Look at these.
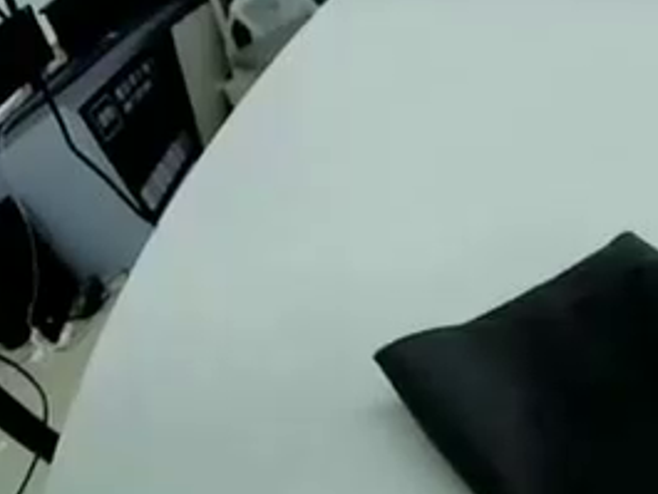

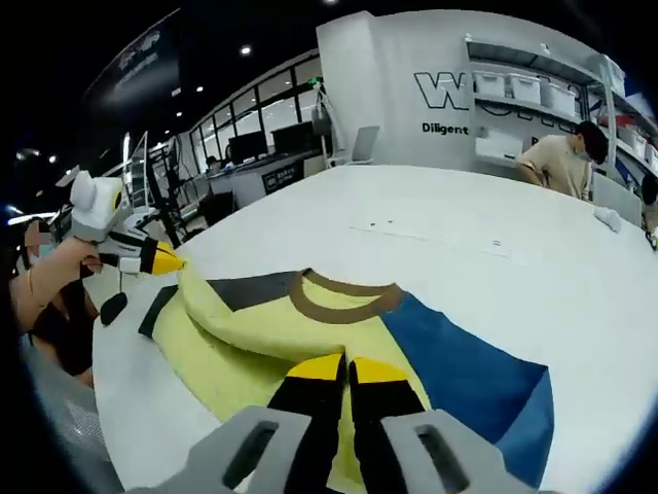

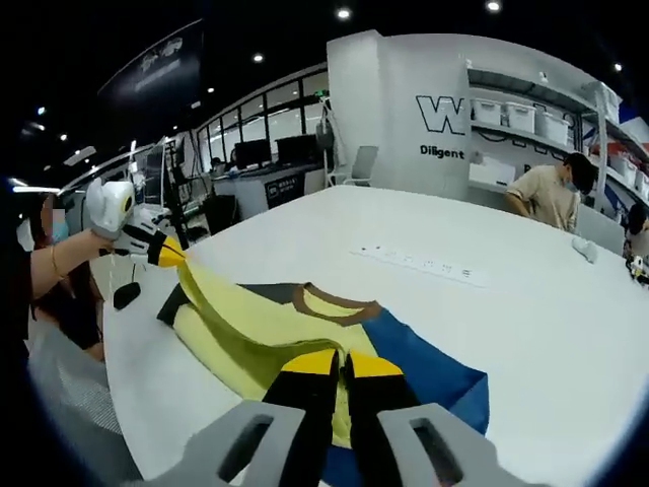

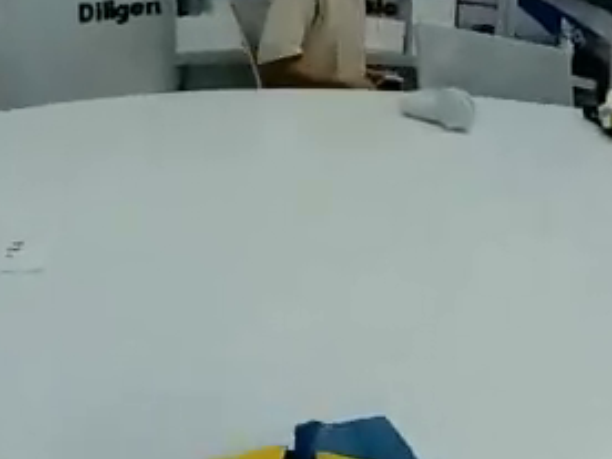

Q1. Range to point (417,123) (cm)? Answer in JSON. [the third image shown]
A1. {"estimate_cm": 203.8}

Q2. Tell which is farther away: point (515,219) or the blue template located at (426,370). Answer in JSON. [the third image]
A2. {"estimate": "point (515,219)"}

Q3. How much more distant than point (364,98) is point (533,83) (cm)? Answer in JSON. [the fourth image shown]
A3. {"estimate_cm": 15.0}

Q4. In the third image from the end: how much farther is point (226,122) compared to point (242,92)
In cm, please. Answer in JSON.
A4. {"estimate_cm": 72.1}

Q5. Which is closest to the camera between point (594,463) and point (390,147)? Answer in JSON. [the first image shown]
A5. {"estimate": "point (594,463)"}

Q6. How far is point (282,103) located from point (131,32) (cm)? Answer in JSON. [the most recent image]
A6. {"estimate_cm": 187.6}

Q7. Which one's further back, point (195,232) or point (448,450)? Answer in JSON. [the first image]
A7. {"estimate": "point (195,232)"}

